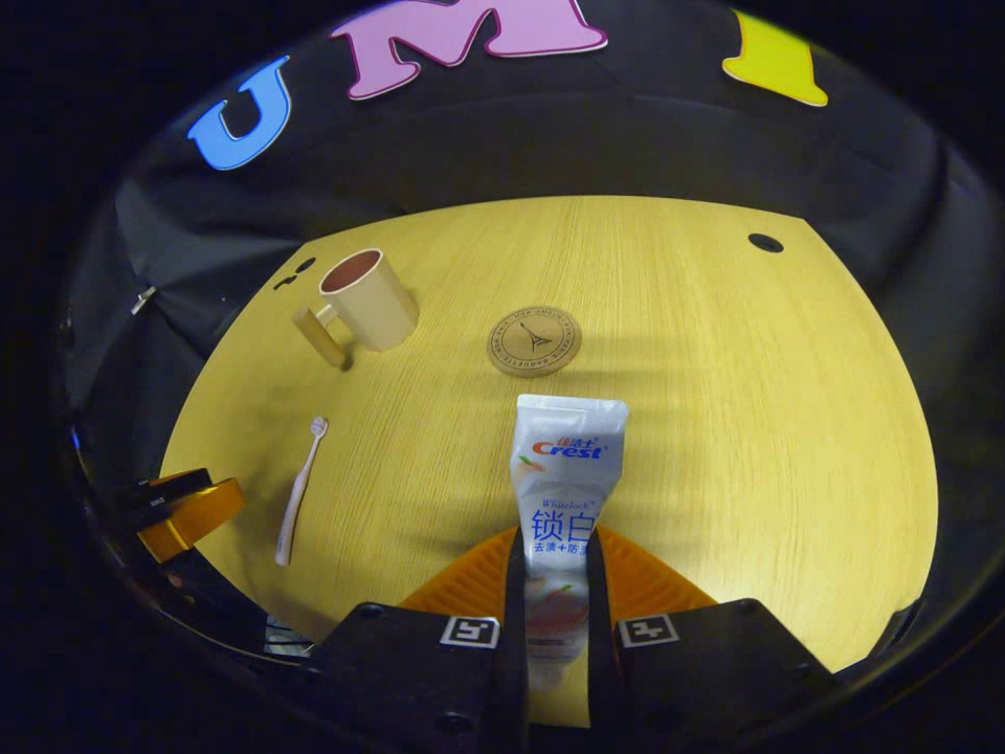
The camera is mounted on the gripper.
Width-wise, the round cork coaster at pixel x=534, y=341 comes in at 0.093 m.
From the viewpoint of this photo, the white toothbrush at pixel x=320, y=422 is 0.297 m away.
